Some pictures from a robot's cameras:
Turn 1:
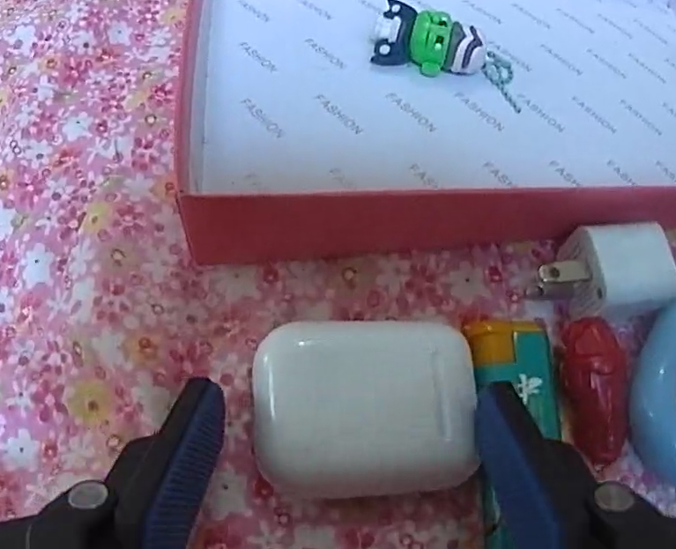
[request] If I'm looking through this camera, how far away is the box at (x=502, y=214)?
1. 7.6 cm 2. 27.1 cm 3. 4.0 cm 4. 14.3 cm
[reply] 4
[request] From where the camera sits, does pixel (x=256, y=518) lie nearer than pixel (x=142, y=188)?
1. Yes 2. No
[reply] 1
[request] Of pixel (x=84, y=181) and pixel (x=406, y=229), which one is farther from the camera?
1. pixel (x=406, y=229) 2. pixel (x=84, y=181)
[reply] 2
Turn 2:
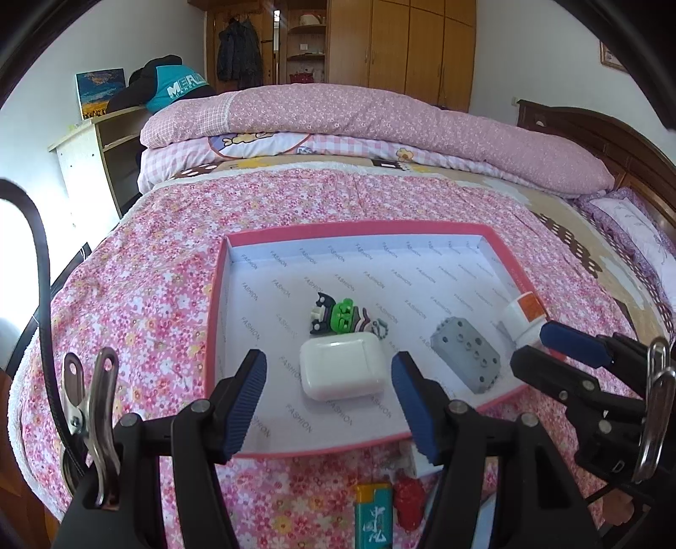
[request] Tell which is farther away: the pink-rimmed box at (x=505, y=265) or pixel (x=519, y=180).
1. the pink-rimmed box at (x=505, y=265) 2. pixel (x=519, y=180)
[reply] 2
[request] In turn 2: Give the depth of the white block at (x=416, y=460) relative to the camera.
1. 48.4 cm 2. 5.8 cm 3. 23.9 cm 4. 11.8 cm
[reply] 4
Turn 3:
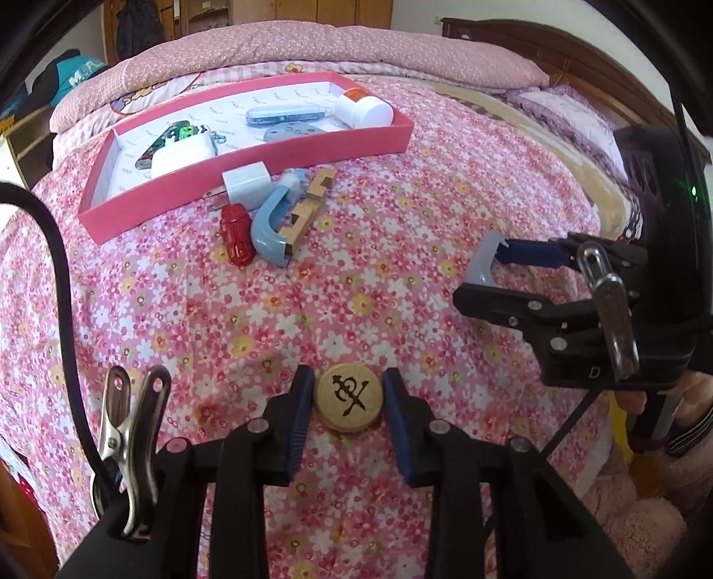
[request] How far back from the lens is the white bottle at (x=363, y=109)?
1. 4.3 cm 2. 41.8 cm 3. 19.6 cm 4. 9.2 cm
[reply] 3
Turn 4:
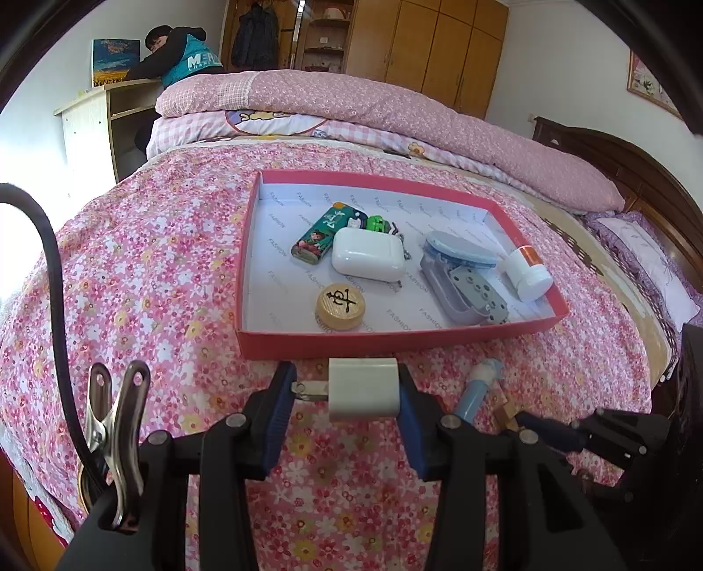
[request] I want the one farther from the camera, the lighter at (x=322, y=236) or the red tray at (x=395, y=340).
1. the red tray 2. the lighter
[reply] 2
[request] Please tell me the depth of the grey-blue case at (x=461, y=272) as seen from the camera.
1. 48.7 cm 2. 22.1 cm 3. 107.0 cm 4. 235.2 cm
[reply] 2
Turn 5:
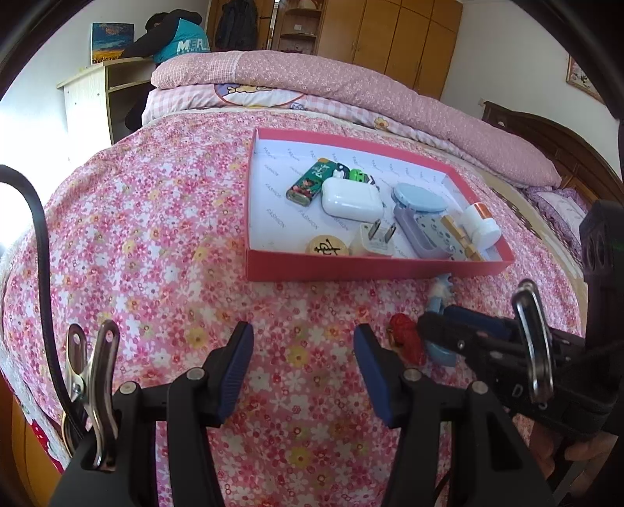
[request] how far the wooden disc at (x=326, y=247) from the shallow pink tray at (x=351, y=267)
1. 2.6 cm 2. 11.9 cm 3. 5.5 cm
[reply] 1
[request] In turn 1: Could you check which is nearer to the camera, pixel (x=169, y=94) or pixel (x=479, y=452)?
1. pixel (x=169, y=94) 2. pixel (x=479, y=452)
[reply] 2
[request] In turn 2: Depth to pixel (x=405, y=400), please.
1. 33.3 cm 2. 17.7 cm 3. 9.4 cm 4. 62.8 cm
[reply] 3
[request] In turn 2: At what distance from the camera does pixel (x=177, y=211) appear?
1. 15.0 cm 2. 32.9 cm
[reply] 2
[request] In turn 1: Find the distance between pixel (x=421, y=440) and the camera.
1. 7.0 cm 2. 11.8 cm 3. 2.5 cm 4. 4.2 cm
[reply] 2
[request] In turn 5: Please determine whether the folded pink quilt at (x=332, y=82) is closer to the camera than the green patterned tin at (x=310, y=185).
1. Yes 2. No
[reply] 2
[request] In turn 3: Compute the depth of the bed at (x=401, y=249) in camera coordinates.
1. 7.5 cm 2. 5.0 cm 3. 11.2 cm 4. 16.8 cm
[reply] 4
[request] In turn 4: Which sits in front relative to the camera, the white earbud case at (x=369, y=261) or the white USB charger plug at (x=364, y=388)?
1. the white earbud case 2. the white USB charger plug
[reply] 2
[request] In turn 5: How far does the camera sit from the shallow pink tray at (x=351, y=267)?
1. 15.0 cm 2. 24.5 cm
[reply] 1
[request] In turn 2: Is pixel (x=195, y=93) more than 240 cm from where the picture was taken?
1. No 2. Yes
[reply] 1
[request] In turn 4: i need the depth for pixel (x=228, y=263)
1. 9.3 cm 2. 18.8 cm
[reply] 2
